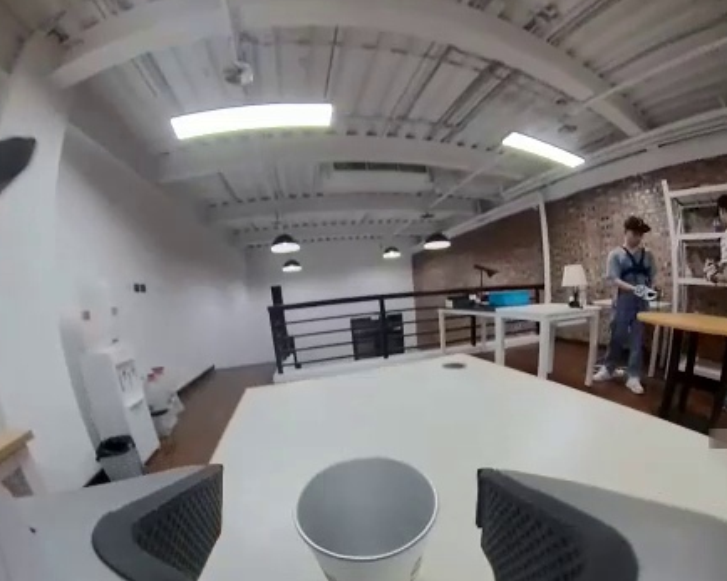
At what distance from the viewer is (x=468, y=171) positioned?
3.751 m

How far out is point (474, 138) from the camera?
304.8 cm

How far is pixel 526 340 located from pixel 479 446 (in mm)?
4281

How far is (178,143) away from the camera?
2190 mm

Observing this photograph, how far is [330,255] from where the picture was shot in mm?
5671

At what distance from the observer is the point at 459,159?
127.51 inches

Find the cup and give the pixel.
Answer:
[366, 534]

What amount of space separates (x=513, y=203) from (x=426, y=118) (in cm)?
266.3

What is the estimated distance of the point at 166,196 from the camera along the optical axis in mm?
2614

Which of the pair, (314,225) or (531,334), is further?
(314,225)

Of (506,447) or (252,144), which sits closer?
(506,447)

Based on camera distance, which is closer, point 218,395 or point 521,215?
point 218,395

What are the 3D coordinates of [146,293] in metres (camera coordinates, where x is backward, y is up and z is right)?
(-2.040, 0.062, -2.141)

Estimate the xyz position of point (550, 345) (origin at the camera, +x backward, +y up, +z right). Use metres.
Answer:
(-2.346, -0.518, 2.046)

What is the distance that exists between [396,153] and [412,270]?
11.613ft

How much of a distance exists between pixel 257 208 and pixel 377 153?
2.276 metres

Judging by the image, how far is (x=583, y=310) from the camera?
175.3 cm

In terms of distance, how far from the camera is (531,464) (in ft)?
0.746
